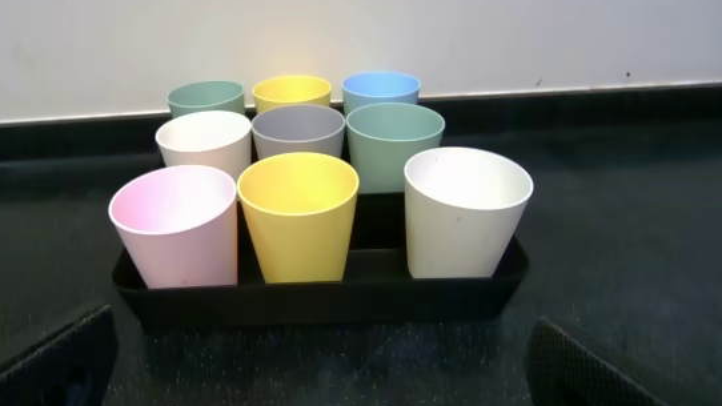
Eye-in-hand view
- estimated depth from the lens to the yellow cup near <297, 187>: 12 inches
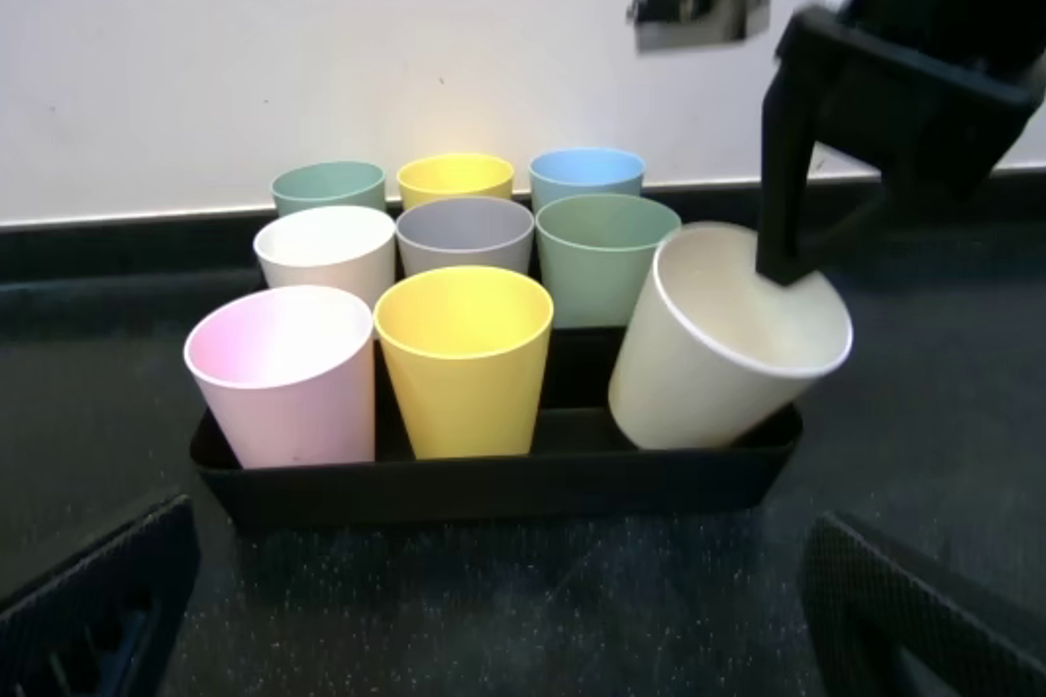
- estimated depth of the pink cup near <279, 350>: 11 inches
